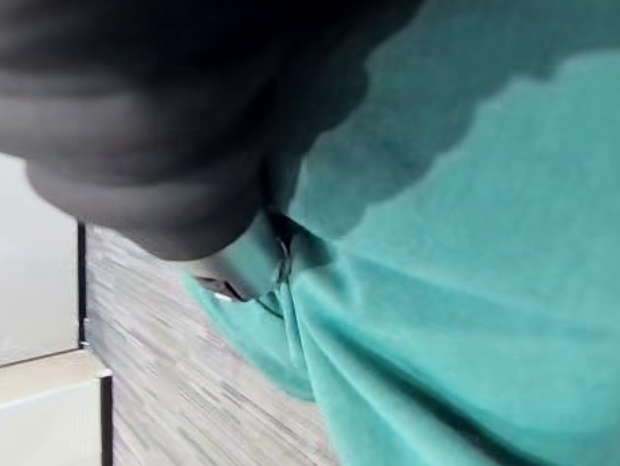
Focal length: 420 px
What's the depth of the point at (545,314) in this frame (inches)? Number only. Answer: 2.9
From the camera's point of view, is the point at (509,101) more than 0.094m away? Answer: No.
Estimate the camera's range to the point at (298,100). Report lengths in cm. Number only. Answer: 9.3
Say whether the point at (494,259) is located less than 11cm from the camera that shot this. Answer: Yes.
